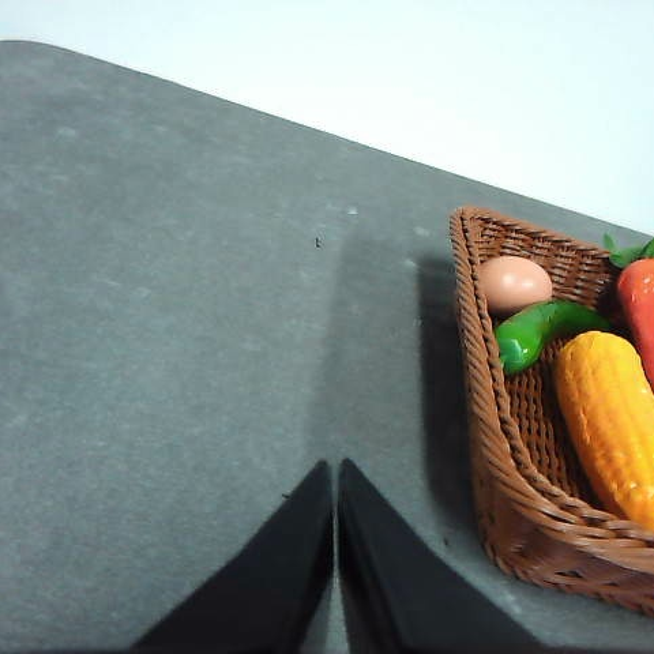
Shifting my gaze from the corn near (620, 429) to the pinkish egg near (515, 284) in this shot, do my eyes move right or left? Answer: left
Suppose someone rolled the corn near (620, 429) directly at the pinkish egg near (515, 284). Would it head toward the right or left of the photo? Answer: left
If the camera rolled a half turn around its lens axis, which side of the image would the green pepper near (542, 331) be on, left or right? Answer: left
